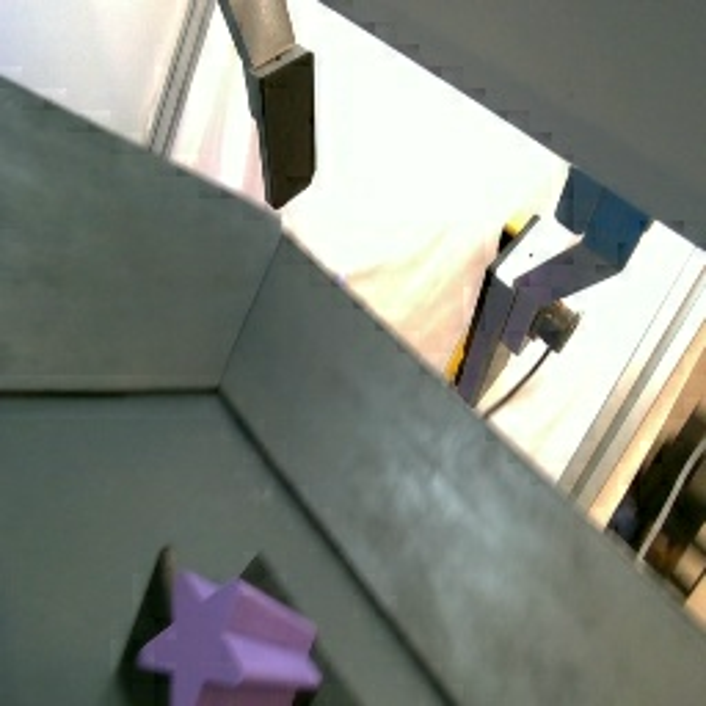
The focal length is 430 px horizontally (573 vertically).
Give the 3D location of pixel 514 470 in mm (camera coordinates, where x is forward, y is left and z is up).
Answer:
(473, -186, -94)

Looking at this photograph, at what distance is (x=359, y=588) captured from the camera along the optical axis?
0.43 m

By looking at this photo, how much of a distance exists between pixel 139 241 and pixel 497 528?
440 mm

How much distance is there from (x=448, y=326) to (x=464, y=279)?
0.179ft

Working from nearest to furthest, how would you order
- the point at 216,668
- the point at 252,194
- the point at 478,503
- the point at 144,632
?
the point at 216,668 < the point at 144,632 < the point at 478,503 < the point at 252,194

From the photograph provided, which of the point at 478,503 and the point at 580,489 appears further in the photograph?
the point at 580,489

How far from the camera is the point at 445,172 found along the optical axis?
2.020 ft

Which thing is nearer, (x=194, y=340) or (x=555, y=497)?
(x=555, y=497)

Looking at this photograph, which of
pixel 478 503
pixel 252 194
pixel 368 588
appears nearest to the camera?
pixel 368 588

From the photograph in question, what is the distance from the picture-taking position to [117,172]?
44.6 cm

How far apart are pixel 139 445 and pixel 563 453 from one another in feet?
1.60

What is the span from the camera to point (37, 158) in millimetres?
384

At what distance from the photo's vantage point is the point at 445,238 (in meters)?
0.60

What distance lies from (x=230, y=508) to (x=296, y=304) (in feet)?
0.81

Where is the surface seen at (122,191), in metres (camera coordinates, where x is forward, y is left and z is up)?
(0.449, 0.232, 0.129)

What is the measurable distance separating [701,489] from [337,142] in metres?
4.05

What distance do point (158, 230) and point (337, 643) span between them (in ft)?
1.22

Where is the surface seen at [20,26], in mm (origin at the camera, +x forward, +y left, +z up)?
(730, 551, 421)

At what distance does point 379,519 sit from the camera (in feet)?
1.48

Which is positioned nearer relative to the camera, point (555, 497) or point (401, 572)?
point (401, 572)

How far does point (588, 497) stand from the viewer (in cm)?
49.1

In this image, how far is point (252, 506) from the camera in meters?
0.43

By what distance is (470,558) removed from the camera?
0.43 m
